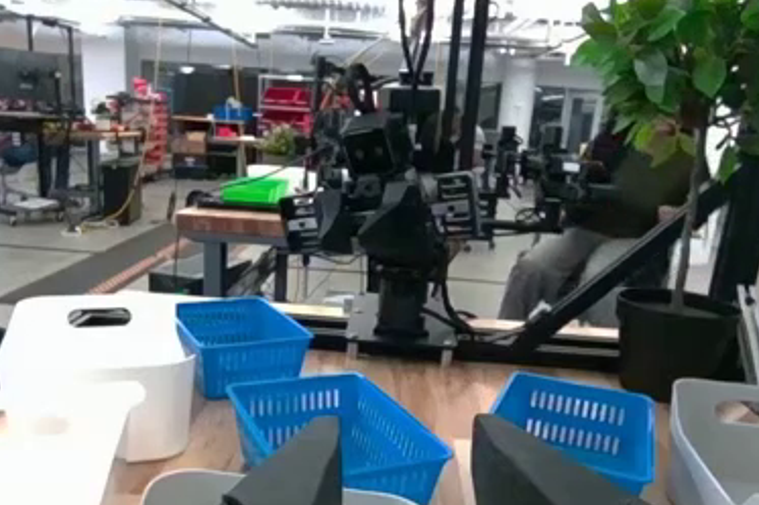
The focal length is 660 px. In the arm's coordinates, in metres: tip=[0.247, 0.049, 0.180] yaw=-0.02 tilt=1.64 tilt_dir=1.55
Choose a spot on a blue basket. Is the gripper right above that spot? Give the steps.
Blue basket: pixel (393, 471)
Spot straight below the gripper: below the picture
Gap right in the picture ≈ 0.024 m
Gap up in the picture ≈ 0.263 m
Picture right, in the arm's axes = (cos(yaw), sin(yaw)) = (cos(-0.02), sin(-0.02)) = (1.000, -0.020)
Picture up, in the arm's axes = (-sin(yaw), cos(yaw)) = (0.020, 1.000)
Move = gap right × picture right + gap up × picture up = 0.024 × (1.000, -0.020) + 0.263 × (0.020, 1.000) = (0.029, 0.263) m
Target = tip + move = (0.247, 0.049) + (0.029, 0.263) = (0.276, 0.312) m
Length of the move = √(0.029² + 0.263²) = 0.265 m
Lined up (within 0.02 m)? 0.265 ≥ 0.02, so no
